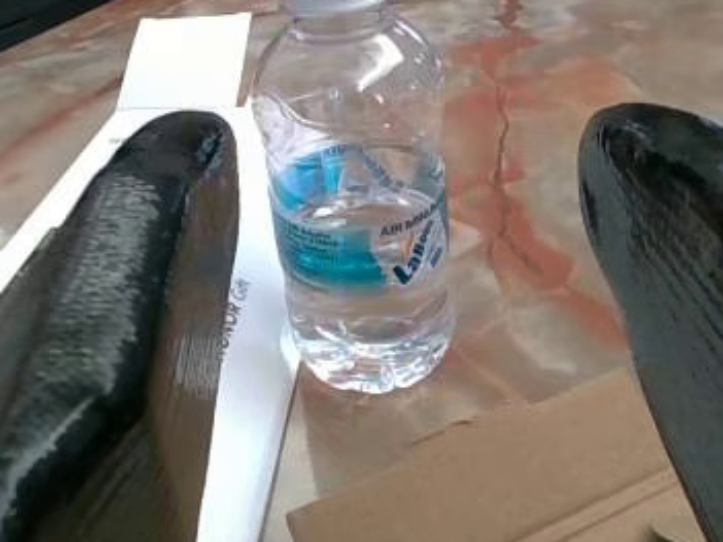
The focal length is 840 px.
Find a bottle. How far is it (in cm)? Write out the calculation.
Location: (357, 221)
Opposite edges: (267, 162), (442, 155)
Size in pixels = √((442 - 267)² + (162 - 155)²) = 175 px
True size ≈ 4.9 cm
Distance = focal length × true size / size in pixels = 840 × 4.9 / 175 = 23.5 cm
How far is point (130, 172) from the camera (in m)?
0.07
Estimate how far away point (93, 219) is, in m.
0.07
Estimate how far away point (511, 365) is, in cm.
26.2
